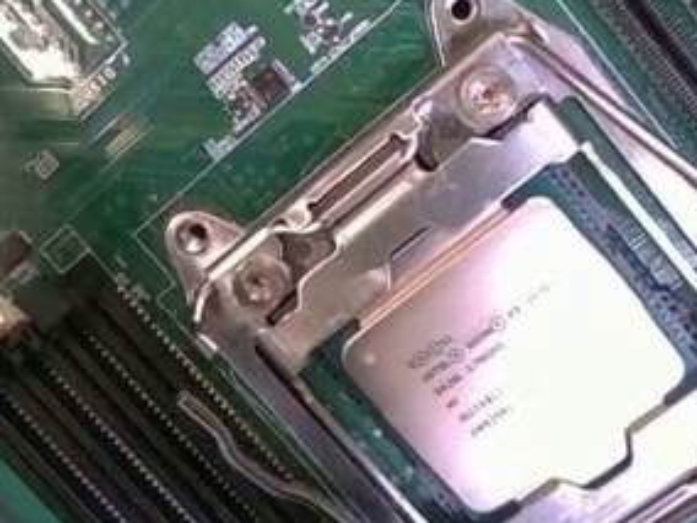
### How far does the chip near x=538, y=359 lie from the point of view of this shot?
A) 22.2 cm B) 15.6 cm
B

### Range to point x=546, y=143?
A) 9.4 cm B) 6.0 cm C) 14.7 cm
C

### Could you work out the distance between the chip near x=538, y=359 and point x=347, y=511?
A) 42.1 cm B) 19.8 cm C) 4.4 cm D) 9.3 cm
C

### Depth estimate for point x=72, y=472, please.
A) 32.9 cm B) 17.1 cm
B

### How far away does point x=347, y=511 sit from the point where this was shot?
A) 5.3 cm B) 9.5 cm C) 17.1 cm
C

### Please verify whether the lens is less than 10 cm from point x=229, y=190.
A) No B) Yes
A

